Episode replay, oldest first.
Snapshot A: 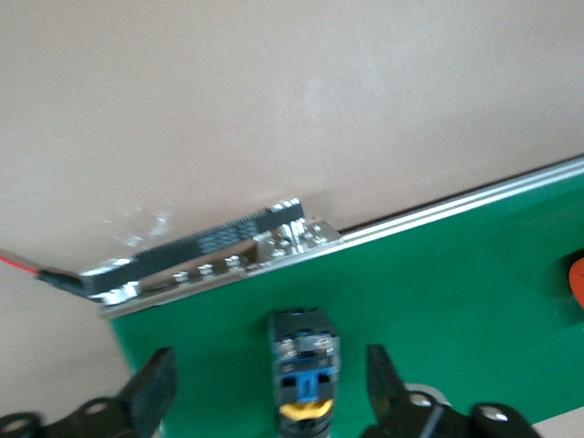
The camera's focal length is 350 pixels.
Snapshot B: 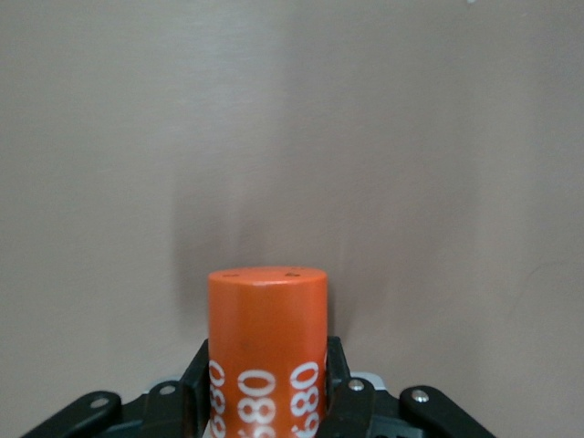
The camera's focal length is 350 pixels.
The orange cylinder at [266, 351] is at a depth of 117 mm.
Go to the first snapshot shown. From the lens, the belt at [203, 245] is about 195 mm away.
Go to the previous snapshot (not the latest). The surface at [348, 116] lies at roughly 245 mm from the camera.
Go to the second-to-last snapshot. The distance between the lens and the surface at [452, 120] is 254 mm.
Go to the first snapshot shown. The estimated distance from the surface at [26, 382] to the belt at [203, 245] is 185 mm.
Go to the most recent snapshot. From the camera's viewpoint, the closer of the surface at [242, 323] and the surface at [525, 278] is the surface at [242, 323].
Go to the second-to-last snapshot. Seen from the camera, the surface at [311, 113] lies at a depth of 241 mm.
